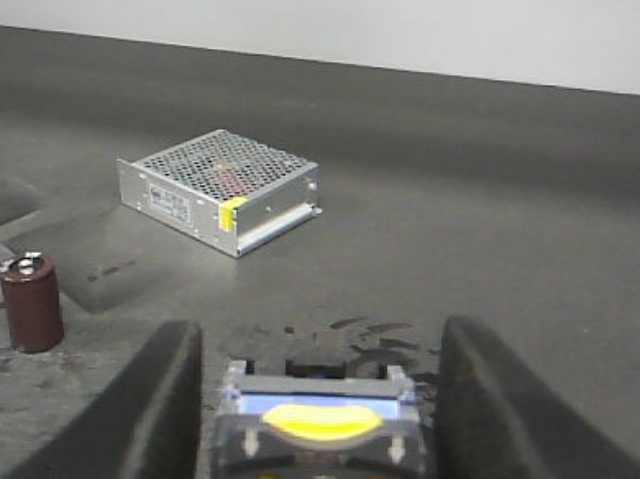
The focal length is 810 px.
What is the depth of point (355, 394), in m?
0.111
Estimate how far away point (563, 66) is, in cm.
93.6
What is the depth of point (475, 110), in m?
0.862
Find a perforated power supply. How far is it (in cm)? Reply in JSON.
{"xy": [232, 191], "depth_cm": 59.0}
